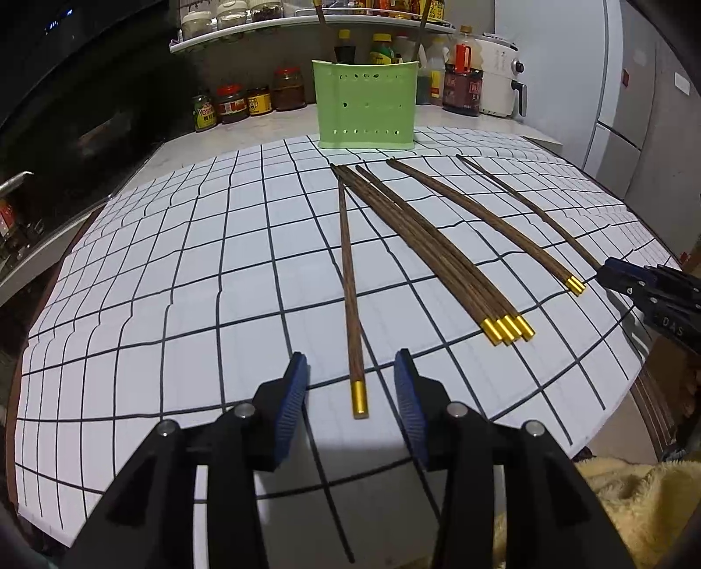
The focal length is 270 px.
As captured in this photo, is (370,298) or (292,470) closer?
(292,470)

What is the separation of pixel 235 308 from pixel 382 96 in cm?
31.7

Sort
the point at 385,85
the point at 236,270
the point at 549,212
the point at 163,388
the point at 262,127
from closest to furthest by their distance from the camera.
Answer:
the point at 163,388 → the point at 236,270 → the point at 549,212 → the point at 385,85 → the point at 262,127

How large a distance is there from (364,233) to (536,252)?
0.143 meters

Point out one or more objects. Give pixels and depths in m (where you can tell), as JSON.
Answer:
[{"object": "yellow fluffy cloth", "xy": [635, 504]}, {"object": "white checked mat", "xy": [175, 285], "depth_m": 0.169}]

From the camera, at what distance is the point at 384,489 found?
0.298ft

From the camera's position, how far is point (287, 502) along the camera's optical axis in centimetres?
8.7

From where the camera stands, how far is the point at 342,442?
0.106 m

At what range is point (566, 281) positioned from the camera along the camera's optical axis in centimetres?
16.0

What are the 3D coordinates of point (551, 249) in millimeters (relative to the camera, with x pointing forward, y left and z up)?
(190, -180, 41)

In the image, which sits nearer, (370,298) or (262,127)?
(370,298)

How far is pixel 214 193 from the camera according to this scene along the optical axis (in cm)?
26.1

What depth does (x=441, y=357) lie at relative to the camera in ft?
0.433

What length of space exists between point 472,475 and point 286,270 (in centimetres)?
15.6

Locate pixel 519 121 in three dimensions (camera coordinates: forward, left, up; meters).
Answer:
(0.673, -0.608, 0.623)

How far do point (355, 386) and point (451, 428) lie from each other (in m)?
0.060

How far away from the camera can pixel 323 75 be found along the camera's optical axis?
0.262m

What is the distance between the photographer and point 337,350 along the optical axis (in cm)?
13.6
